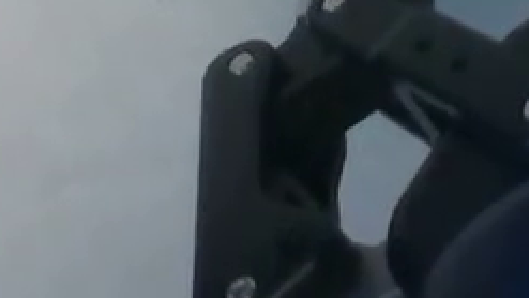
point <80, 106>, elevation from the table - 0.00 meters
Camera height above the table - 0.24 meters
